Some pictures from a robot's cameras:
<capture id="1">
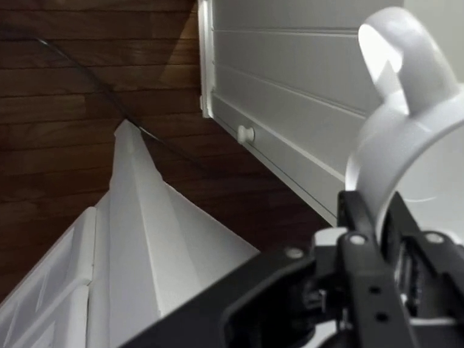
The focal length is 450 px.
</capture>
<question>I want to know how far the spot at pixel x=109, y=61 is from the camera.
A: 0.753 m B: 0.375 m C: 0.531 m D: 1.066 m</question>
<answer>D</answer>
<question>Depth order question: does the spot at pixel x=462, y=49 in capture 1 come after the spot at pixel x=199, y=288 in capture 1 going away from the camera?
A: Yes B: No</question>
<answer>B</answer>
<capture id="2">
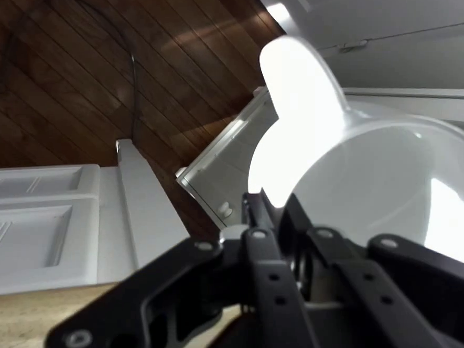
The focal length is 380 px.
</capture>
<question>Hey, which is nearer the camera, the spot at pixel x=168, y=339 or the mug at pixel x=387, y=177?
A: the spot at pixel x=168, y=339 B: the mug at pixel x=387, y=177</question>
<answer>A</answer>
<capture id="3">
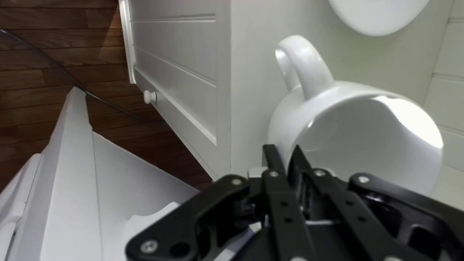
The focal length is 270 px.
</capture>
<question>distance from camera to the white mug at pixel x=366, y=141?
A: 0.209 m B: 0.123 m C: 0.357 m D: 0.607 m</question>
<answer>A</answer>
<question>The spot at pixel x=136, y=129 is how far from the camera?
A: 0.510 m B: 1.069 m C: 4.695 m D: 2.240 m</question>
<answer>B</answer>
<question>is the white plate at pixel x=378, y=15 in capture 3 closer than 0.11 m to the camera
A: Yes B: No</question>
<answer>B</answer>
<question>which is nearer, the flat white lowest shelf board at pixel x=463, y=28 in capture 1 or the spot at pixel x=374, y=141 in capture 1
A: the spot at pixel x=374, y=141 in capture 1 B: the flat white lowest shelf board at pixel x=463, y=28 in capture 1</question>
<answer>A</answer>
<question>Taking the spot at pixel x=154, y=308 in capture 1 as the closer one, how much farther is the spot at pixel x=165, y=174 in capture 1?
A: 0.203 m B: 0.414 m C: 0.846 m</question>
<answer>C</answer>
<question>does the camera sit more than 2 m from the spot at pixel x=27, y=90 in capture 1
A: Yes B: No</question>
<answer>B</answer>
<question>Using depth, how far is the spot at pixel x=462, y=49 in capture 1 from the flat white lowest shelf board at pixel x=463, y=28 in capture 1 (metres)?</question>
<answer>0.014 m</answer>
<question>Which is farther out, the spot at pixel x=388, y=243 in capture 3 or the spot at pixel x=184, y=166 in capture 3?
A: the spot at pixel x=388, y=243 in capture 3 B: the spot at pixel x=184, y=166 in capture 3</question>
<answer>B</answer>
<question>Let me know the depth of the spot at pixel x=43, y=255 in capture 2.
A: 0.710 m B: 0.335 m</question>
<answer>B</answer>
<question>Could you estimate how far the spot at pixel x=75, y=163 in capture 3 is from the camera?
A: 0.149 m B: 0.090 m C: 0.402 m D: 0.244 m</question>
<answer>C</answer>
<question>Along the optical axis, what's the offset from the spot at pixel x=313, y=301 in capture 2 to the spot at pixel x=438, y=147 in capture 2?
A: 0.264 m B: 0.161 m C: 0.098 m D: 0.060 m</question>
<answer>D</answer>
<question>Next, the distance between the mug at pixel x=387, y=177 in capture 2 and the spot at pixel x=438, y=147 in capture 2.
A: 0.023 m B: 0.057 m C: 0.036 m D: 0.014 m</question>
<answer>C</answer>
